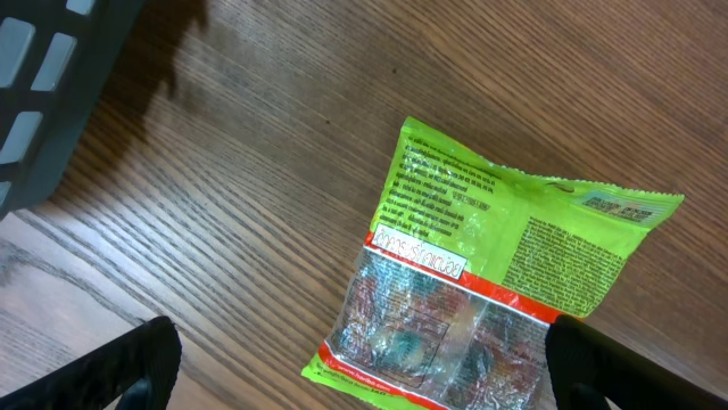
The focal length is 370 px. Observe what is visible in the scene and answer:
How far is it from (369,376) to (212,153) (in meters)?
0.154

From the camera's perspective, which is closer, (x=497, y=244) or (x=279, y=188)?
(x=497, y=244)

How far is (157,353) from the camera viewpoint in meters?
0.087

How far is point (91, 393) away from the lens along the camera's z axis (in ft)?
0.221

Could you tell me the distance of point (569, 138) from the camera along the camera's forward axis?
0.665ft

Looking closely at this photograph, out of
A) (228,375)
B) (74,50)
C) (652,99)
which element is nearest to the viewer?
(74,50)

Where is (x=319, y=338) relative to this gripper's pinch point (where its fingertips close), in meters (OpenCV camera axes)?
(-0.028, 0.049, 0.134)

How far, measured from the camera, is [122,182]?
217mm

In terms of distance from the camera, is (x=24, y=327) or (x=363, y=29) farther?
(x=24, y=327)

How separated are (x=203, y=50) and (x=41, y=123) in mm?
86

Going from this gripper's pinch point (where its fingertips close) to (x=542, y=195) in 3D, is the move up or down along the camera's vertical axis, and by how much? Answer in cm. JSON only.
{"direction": "up", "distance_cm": 3.9}

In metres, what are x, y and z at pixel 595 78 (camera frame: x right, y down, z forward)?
(0.123, -0.069, 0.197)

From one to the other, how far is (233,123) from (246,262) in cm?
8.2

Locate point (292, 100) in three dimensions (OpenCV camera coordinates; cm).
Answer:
(-4.1, -5.8, 20.5)

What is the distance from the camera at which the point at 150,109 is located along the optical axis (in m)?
0.209

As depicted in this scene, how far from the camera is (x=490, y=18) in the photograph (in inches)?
7.64

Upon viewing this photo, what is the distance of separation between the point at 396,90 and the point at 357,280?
0.349ft

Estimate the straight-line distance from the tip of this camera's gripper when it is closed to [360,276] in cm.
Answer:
10.8

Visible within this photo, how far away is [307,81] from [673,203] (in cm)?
19.5

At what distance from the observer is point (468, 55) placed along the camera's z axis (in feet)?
0.648

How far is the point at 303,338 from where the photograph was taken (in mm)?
229

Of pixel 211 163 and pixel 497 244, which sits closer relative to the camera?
pixel 497 244

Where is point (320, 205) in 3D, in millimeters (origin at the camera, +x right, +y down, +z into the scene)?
(-27, 0, 214)

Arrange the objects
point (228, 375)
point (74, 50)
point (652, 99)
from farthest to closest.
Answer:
point (228, 375)
point (652, 99)
point (74, 50)

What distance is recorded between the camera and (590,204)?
0.609 ft

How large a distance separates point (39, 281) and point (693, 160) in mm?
395

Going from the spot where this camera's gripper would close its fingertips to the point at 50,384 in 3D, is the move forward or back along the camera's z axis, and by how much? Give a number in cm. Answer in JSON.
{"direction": "back", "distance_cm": 3.3}
